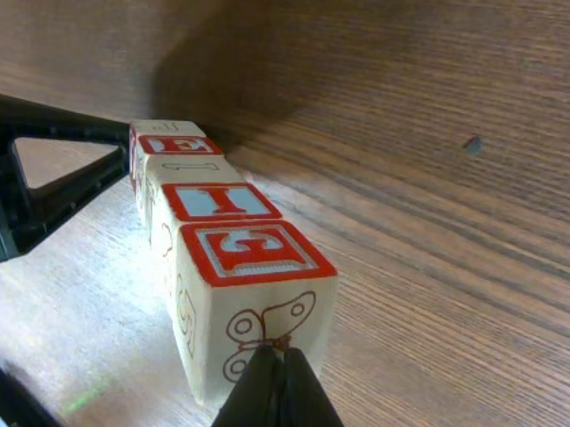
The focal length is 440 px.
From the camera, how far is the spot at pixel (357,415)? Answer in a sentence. The spot at pixel (357,415) sits 20.4 cm from the camera.
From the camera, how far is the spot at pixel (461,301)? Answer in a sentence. The spot at pixel (461,301) sits 16.2 cm from the camera.
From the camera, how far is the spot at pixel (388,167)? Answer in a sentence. The spot at pixel (388,167) sits 16.6 cm from the camera.
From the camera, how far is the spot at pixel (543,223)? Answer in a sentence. The spot at pixel (543,223) sits 14.0 cm from the camera.
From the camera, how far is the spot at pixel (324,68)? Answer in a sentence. The spot at pixel (324,68) sits 17.0 cm from the camera.
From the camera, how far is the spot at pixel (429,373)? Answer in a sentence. The spot at pixel (429,373) sits 17.7 cm from the camera.
